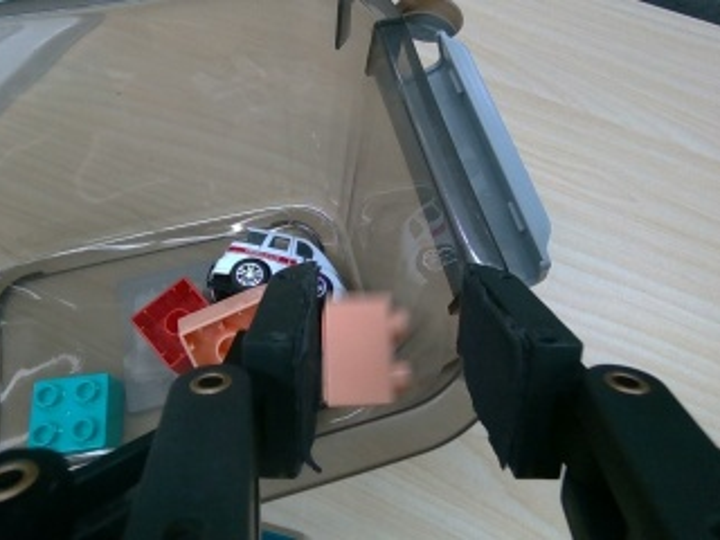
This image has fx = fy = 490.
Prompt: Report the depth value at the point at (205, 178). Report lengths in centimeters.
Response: 25.4 centimeters

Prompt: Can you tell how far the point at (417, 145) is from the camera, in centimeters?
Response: 14.8 centimeters

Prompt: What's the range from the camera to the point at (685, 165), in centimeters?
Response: 30.7 centimeters

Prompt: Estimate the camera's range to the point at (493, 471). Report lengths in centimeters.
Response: 23.0 centimeters

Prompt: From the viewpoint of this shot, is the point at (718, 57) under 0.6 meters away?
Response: yes

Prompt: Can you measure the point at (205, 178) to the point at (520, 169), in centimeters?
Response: 16.9 centimeters

